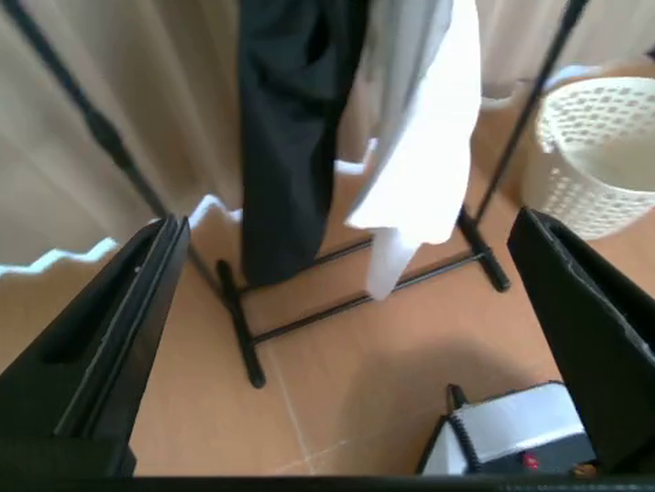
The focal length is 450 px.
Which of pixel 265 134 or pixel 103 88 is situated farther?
pixel 103 88

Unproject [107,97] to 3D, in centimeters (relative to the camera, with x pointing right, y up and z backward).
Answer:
(-50.2, 33.8, -99.2)

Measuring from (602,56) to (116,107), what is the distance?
160.5 cm

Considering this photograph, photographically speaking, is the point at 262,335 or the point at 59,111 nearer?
the point at 59,111

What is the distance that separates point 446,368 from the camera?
1.226 meters

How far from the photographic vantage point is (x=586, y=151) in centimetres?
142.1

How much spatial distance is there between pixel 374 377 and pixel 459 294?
352 mm

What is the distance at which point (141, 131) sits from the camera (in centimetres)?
111.0

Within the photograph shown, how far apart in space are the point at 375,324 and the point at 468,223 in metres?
0.434

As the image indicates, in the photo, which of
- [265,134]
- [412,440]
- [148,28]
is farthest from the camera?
[412,440]

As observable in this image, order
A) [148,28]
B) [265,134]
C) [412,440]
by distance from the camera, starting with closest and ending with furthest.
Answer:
[265,134] < [148,28] < [412,440]

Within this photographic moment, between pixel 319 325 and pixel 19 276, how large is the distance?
1.026m

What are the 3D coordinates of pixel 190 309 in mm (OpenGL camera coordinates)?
(-427, -197, -1366)

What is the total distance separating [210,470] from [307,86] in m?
1.061

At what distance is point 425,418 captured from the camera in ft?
3.837

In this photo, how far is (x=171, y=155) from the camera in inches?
47.91

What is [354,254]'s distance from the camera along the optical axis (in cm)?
140.3

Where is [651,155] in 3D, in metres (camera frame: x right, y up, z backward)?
(0.927, 0.260, -1.284)

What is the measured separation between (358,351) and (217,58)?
2.770 feet

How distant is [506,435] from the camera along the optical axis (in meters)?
0.925

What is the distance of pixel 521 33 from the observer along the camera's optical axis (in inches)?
51.98

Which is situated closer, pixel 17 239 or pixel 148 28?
pixel 148 28

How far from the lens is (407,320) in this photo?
50.97 inches
